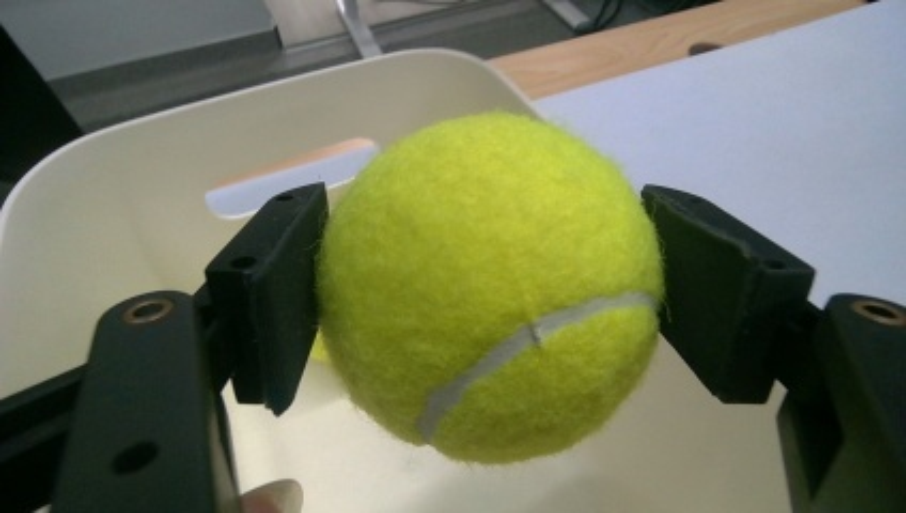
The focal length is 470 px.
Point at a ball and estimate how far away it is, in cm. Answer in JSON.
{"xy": [490, 289], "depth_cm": 5.7}
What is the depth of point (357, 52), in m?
1.62
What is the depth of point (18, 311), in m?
0.15
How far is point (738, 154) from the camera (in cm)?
37.7
